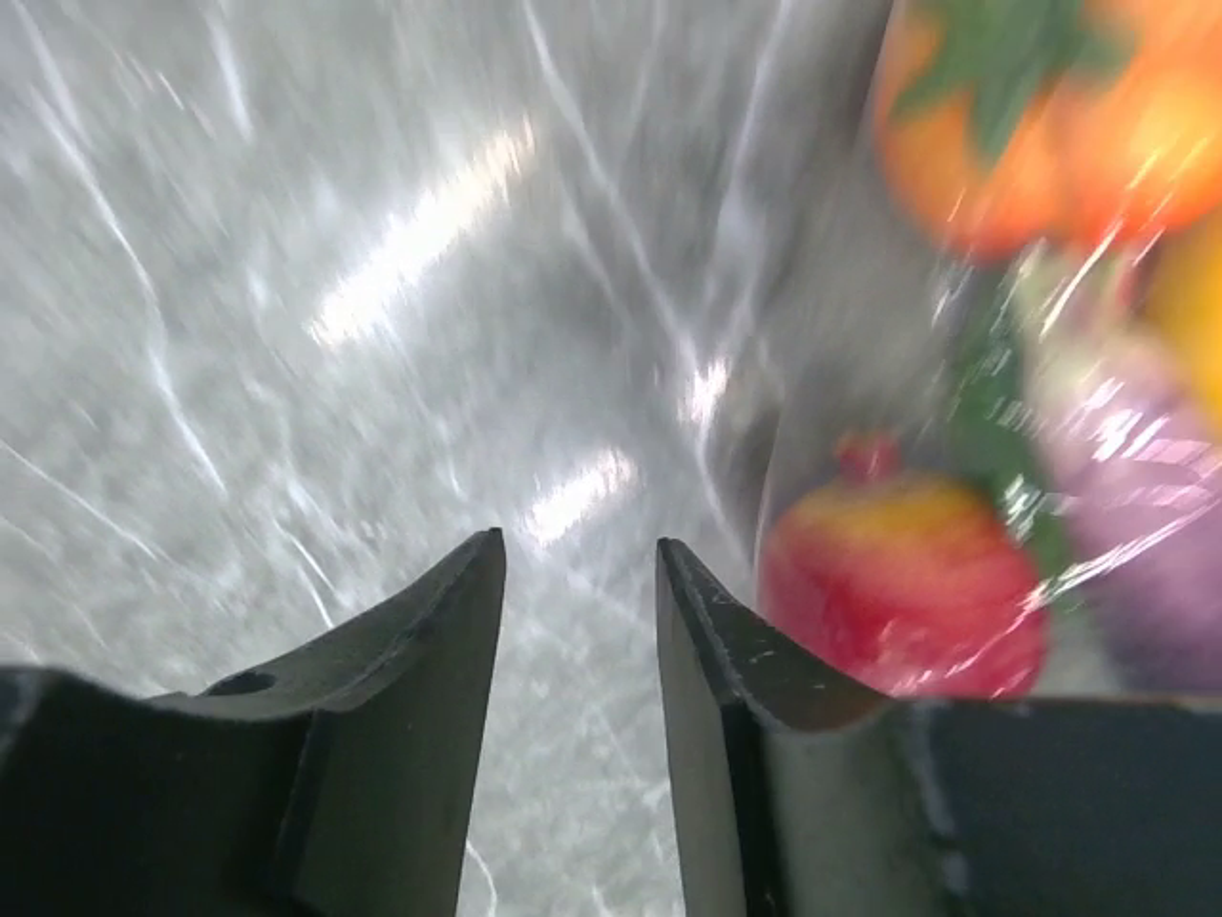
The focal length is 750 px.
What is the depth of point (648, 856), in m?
0.286
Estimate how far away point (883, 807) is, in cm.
3.5
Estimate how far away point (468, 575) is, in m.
0.118
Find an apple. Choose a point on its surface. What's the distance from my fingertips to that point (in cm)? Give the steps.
Where the fingertips would meet: at (578, 552), depth ≈ 14.9 cm
Apple: at (898, 581), depth ≈ 17.1 cm
Forward = object depth − fingertip depth = 17.1 − 14.9 = 2.2 cm
Right of the fingertips ≈ 7.2 cm
Down from the fingertips ≈ 0.9 cm
Straight-line distance = √(forward² + right² + down²) = √(2.2² + 7.2² + 0.9²) = 7.6 cm
